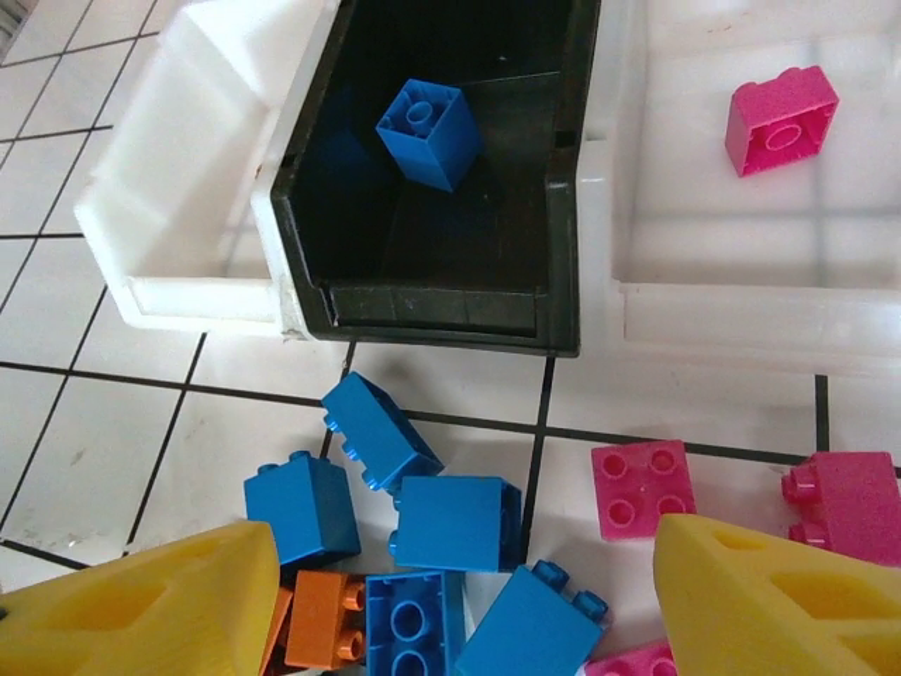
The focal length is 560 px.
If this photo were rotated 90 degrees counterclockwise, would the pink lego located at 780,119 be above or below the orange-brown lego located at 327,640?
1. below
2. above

2.

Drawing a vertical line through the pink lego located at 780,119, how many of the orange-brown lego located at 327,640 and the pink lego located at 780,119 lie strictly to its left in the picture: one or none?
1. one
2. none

1.

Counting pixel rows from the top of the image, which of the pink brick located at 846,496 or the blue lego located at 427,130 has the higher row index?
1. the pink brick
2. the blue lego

1.

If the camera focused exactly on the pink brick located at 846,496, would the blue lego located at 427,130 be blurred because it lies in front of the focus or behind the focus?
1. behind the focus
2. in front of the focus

1.

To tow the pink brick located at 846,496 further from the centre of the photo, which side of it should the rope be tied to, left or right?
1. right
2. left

1.

